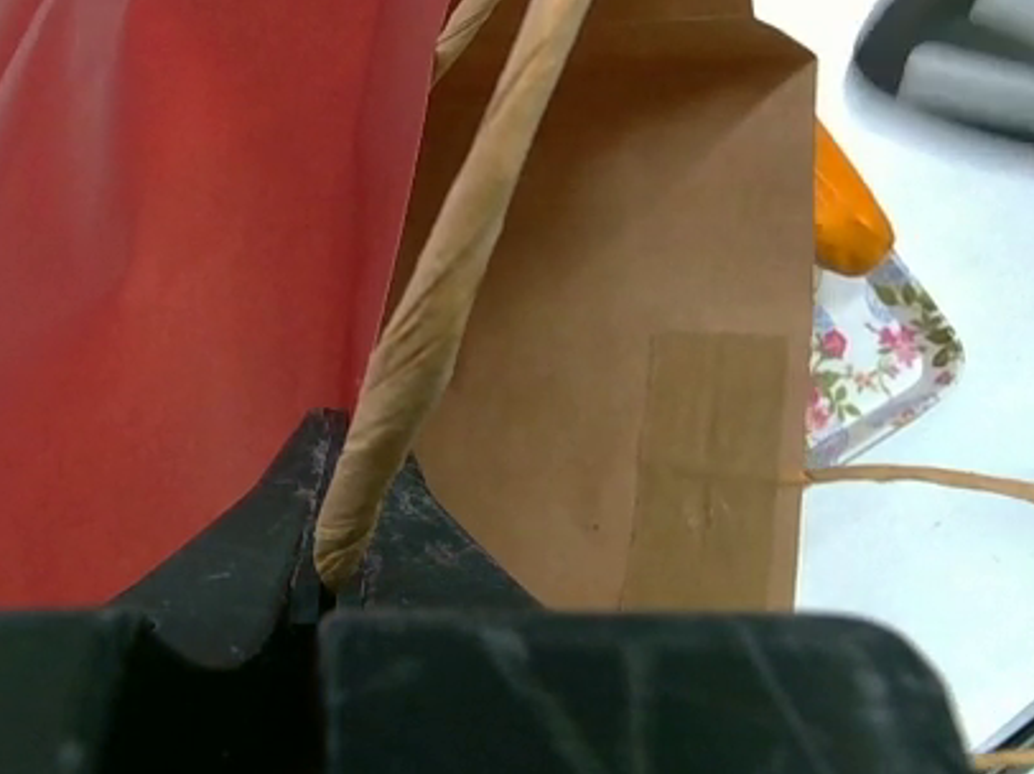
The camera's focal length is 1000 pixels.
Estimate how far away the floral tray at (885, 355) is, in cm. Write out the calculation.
True span ≈ 8.3 cm
Edges: (880, 439), (893, 258)
Span in pixels = √((893 - 880)² + (439 - 258)²) = 181 px
Depth = focal length · true span / span in pixels = 1000 · 8.3 / 181 = 45.9 cm
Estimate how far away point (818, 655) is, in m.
0.032
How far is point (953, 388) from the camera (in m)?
0.440
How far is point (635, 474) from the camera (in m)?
0.307
